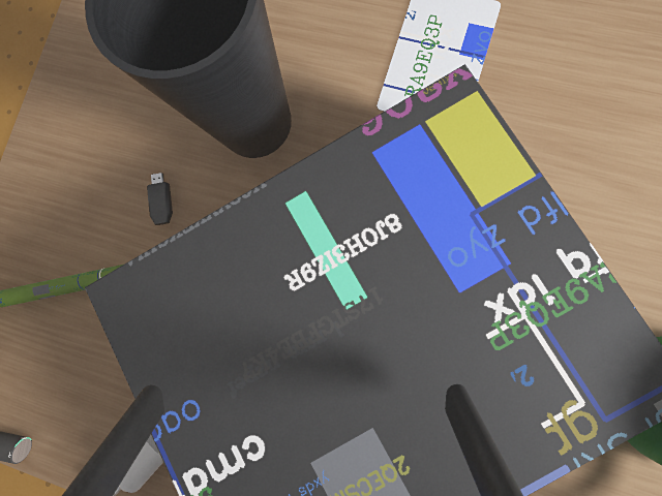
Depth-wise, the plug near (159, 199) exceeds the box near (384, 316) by 8.4 cm.
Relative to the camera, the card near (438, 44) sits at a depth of 24.7 cm.
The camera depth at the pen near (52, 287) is 24.2 cm.
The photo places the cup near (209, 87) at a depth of 15.4 cm.
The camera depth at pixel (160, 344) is 17.1 cm.
